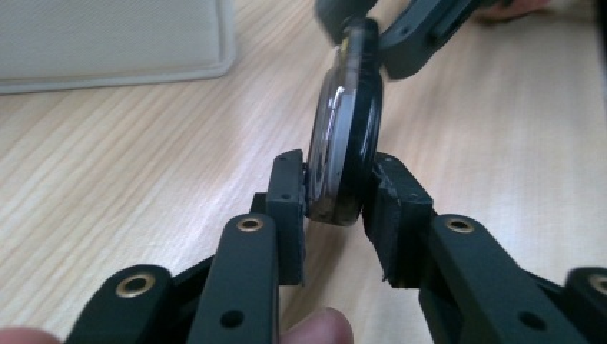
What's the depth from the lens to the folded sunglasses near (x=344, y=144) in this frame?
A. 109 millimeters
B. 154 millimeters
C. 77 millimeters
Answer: C. 77 millimeters
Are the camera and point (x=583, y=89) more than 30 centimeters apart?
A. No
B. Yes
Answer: A. No
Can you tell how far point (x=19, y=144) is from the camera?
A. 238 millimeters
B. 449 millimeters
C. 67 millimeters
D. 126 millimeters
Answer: D. 126 millimeters
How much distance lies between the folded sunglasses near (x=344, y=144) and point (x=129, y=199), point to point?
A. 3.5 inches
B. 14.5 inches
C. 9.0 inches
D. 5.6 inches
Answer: A. 3.5 inches
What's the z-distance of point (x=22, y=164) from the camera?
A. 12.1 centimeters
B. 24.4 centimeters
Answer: A. 12.1 centimeters
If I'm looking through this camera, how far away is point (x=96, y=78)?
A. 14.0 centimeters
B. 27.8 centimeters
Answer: A. 14.0 centimeters
